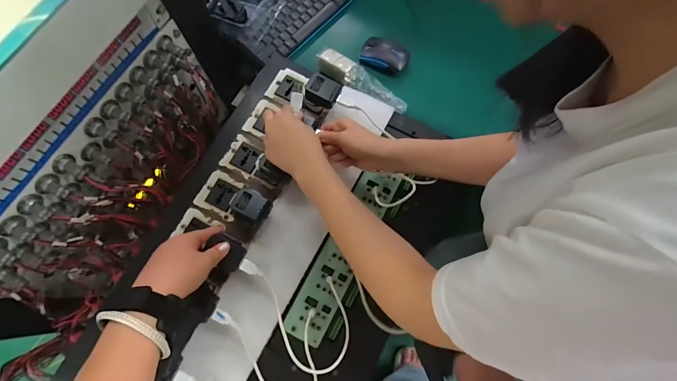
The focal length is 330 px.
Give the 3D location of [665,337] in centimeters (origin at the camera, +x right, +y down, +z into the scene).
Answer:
(11.4, 5.1, 11.4)

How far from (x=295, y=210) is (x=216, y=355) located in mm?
223

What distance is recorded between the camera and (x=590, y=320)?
5.31 inches

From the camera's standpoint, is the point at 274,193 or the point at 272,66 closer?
the point at 274,193

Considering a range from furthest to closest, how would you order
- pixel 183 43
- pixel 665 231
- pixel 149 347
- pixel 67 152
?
pixel 183 43 → pixel 67 152 → pixel 149 347 → pixel 665 231

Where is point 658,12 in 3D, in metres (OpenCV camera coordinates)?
(0.158, -0.088, 0.161)

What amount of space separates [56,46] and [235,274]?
13.10 inches

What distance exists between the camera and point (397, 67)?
61.1cm

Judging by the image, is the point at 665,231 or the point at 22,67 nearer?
the point at 665,231

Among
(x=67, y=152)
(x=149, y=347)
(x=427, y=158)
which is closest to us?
(x=149, y=347)

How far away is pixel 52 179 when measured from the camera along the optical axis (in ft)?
1.497

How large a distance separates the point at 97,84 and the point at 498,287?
0.546 m

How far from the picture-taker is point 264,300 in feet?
1.539

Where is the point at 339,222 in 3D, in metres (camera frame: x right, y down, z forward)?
(0.001, 0.035, 0.358)

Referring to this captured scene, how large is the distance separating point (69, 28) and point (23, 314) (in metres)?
0.432

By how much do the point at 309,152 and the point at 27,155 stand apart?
361 millimetres

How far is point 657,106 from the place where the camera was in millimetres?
160

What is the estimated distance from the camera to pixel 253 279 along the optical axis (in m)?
0.468

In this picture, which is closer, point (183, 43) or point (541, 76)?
point (541, 76)

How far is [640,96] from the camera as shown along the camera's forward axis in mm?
171

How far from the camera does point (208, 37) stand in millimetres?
596

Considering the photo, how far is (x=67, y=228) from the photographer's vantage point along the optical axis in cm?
52.5

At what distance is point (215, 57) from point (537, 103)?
56.5 cm
